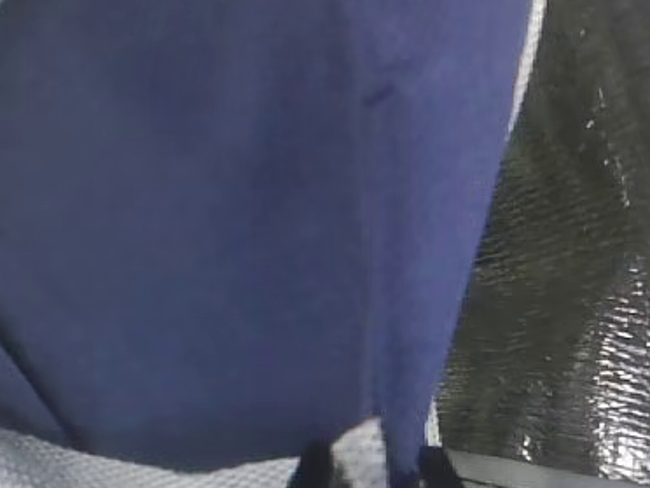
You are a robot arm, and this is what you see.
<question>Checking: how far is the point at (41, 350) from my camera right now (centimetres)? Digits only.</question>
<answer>14.2</answer>
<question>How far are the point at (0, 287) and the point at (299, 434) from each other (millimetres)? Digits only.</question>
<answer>56</answer>
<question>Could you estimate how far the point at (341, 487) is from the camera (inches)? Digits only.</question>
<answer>4.0</answer>
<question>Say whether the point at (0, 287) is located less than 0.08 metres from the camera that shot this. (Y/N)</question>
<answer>N</answer>
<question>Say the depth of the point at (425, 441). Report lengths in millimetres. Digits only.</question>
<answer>111</answer>
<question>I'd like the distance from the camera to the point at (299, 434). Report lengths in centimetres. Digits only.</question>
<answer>12.9</answer>
